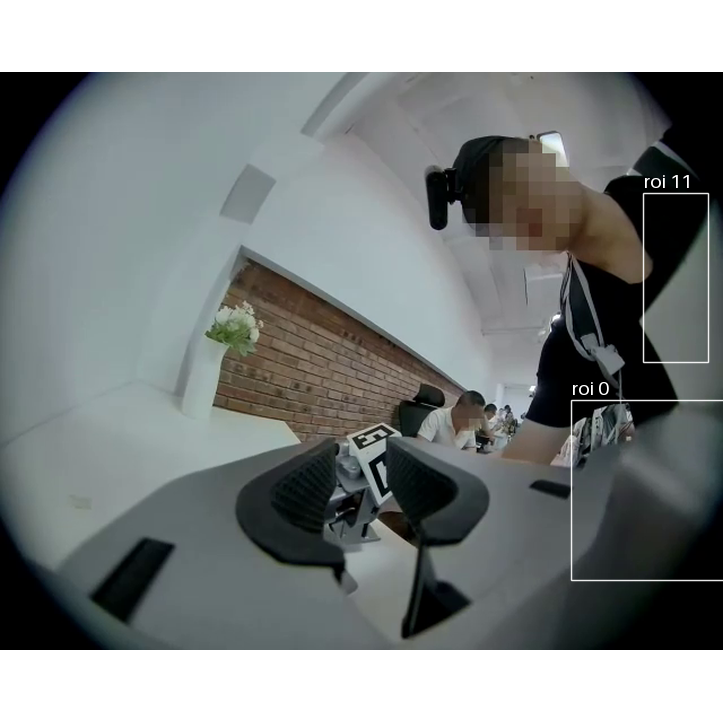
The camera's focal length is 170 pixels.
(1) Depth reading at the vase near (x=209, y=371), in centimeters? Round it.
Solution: 40
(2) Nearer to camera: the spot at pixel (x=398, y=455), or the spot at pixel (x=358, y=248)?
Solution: spot at pixel (x=398, y=455)
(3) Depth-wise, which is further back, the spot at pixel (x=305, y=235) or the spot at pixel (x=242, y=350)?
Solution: spot at pixel (x=305, y=235)
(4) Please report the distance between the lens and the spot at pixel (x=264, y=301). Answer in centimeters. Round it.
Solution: 74
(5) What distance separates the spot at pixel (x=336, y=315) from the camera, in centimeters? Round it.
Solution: 100
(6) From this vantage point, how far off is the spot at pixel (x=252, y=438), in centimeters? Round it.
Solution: 43
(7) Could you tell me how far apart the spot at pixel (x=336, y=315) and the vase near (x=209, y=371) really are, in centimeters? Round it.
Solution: 73
